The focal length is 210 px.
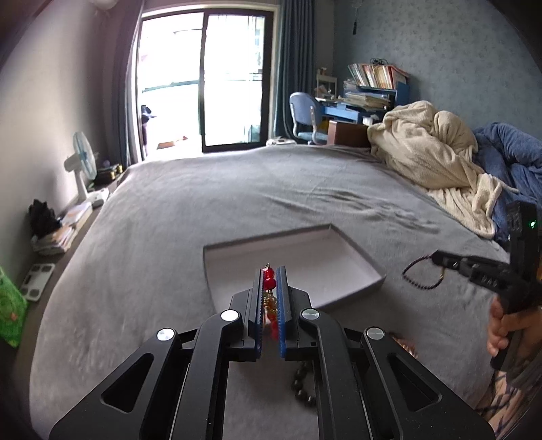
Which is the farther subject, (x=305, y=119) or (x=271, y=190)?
(x=305, y=119)

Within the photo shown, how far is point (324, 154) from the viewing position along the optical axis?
1118mm

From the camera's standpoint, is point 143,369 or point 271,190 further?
point 271,190

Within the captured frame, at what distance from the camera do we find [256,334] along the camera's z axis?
70 mm

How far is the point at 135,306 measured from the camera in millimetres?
269

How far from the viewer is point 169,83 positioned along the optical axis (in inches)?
79.77

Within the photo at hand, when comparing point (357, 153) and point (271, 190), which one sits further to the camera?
point (357, 153)

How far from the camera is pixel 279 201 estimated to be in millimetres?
621

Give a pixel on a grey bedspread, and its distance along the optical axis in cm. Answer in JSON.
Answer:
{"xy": [169, 237], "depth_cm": 43.8}

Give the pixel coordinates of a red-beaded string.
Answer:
(268, 278)

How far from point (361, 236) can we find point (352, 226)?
44mm

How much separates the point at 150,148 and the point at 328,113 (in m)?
2.33

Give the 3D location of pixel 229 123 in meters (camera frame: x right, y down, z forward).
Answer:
(-0.551, -1.322, 2.474)

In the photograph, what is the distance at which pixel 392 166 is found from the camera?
1.05m

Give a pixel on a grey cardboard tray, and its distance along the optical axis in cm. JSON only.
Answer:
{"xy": [342, 298], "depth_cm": 28.3}

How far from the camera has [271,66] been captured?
2.01 metres

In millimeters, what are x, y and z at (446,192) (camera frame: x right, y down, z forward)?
(864, -153, 749)

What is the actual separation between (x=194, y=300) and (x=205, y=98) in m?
2.63

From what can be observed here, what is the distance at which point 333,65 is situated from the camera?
78.95 inches

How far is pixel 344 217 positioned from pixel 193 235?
1.297 feet
